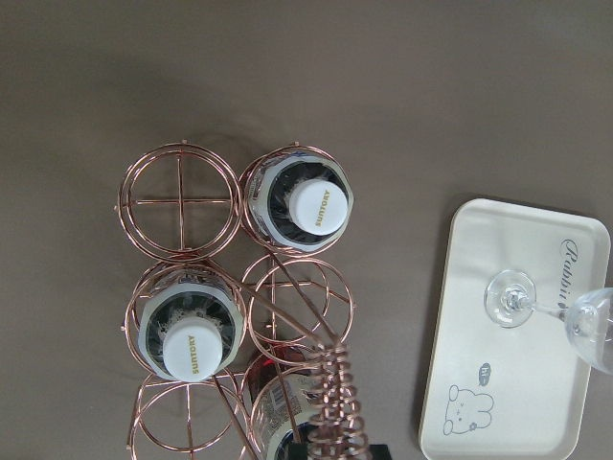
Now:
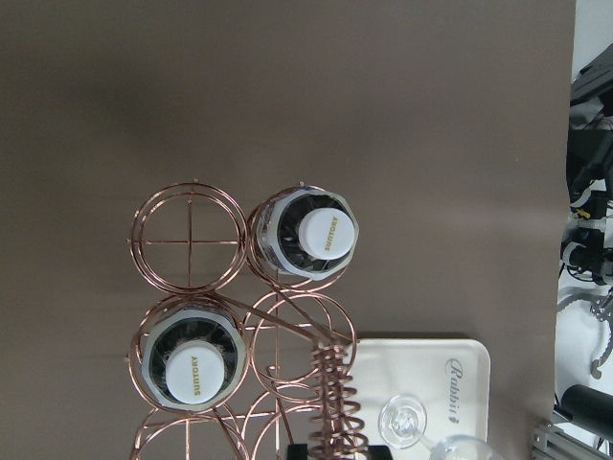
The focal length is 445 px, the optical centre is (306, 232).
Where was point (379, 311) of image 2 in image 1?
[497, 174]
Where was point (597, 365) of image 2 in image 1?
out of view
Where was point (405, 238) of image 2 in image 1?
[532, 95]
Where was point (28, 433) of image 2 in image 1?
[113, 252]
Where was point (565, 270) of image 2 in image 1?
out of view
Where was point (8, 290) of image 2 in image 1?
[101, 85]
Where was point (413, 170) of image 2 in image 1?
[546, 18]
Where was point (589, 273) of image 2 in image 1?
out of view
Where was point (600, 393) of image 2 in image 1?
out of view
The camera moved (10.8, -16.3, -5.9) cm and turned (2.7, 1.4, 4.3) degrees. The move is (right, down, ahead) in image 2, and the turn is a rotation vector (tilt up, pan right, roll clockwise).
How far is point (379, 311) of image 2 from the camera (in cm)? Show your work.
Match in image 1: (497, 174)
Lens distortion: small
Without the rotation = (497, 174) rotated by (-2.7, -1.4, -4.3) degrees = (479, 182)
Disparity in y = 182 - 311 = -129 px
Pixels from centre = 182 - 232 = -50 px
Depth = (focal length · move down - pixels from centre · move ahead) / disparity = (445 · (-16.3) - (-50) · (-5.9)) / (-129) = (-7253.5 - 295) / (-129) = -7548.5 / (-129) = 58.5 cm
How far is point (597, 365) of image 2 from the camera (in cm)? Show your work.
Match in image 1: out of view, so can't triangulate
Estimated depth ≈ 80.1 cm
